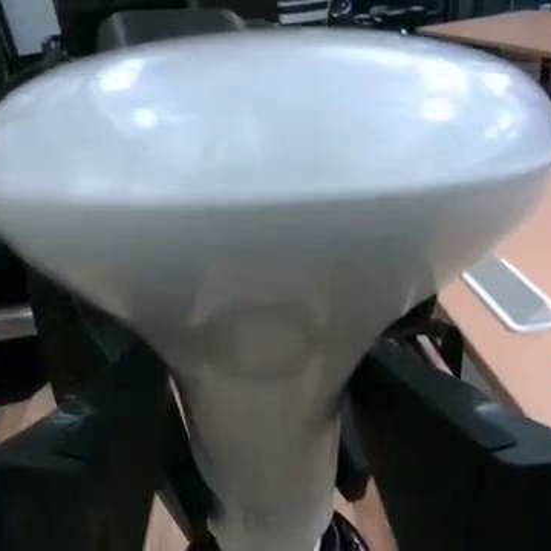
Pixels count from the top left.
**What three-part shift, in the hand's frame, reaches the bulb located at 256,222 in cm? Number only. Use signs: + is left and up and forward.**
[1, 4, -3]

